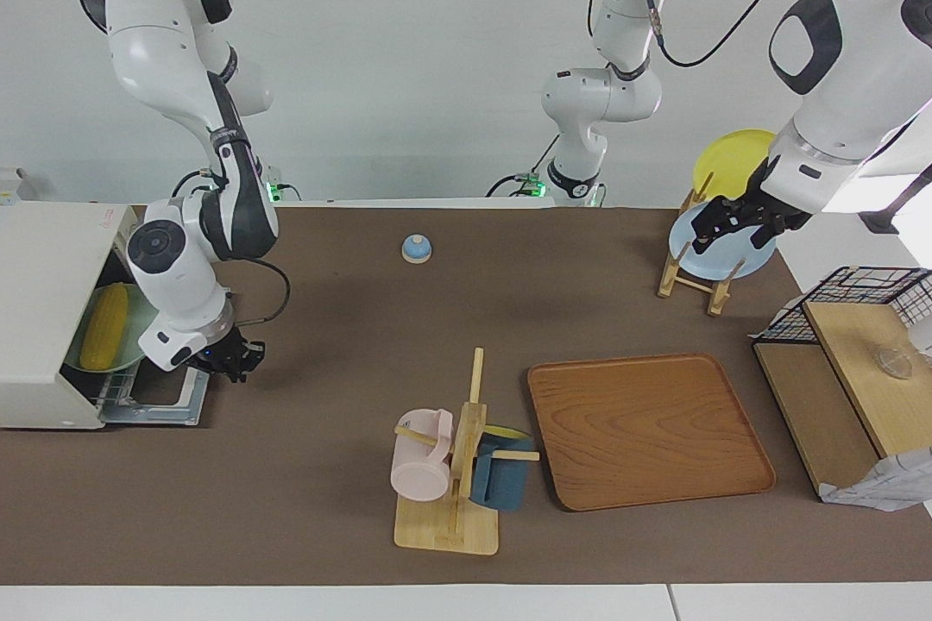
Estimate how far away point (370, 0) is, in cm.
145.9
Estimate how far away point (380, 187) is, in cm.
200.7
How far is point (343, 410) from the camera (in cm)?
94.6
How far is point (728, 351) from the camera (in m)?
1.033
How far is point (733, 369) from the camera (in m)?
1.007
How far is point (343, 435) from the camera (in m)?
0.919
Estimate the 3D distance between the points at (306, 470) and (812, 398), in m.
0.906
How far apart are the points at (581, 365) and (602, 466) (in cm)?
19.2
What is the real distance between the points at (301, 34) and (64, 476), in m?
1.275
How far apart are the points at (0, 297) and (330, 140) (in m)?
1.208
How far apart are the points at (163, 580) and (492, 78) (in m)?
1.560
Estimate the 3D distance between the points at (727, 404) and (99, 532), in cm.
108.1
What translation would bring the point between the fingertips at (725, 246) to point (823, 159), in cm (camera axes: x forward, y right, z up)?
-20.6, -2.0, 6.7
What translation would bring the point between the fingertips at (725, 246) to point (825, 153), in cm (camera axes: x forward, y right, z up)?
-20.8, -2.0, 7.4
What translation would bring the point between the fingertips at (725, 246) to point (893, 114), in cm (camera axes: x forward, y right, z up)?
-26.5, 0.0, 9.4
